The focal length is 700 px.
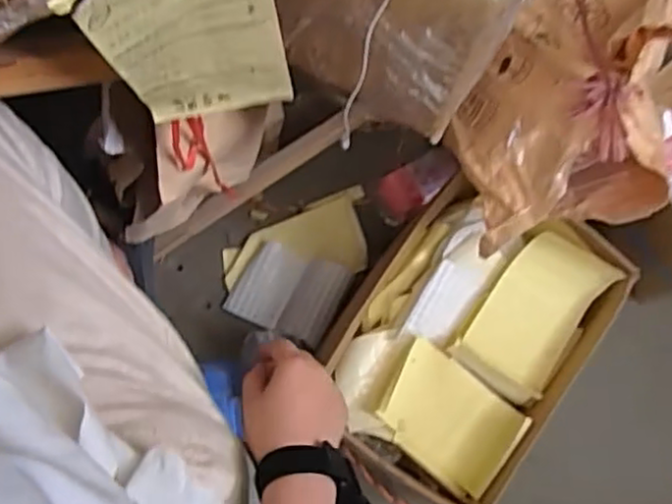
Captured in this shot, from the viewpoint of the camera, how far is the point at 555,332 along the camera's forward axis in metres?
1.011

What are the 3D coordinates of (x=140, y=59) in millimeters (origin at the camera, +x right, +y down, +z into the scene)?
(-150, -146, 533)

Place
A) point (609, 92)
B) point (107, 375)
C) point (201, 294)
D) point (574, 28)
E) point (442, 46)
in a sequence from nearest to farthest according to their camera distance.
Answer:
1. point (107, 375)
2. point (442, 46)
3. point (609, 92)
4. point (574, 28)
5. point (201, 294)

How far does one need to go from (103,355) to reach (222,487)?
0.412 ft

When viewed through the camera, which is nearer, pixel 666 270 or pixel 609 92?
pixel 609 92

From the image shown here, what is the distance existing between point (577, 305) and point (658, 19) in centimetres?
40.7

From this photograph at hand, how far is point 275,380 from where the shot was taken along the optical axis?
1.700ft

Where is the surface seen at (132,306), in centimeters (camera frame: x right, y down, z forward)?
(-15.9, 4.2, 53.4)

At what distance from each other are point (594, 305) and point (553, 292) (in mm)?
68

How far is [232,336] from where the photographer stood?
3.792 feet

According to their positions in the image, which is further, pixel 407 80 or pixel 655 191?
pixel 655 191

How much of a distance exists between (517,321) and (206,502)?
686 mm

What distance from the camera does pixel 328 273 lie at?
3.784 feet

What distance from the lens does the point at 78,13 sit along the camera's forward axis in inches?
16.47

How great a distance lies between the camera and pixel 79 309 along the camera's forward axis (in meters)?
0.486

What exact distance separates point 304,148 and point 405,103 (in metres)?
0.382

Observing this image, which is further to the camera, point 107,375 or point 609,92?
point 609,92

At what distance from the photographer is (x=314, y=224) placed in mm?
1193

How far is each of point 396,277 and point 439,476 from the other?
0.295 m

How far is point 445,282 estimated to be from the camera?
1.023 m

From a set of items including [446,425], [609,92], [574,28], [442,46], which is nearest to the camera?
[442,46]

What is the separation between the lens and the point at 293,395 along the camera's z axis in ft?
1.675

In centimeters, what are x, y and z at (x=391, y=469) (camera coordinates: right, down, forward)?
(7.4, 29.3, 92.9)
